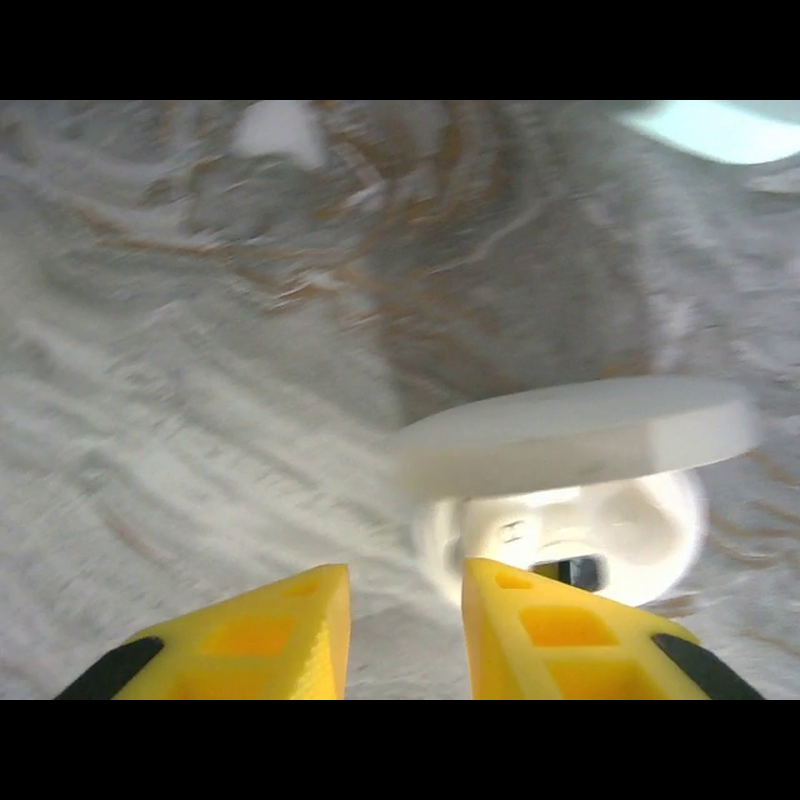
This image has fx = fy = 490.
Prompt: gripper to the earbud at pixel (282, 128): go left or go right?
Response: left

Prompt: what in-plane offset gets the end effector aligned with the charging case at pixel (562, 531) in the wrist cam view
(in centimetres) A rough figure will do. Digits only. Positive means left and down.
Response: -3, 0

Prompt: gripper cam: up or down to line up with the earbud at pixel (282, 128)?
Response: up

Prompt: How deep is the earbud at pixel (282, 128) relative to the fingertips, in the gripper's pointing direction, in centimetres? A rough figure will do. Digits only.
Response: 6

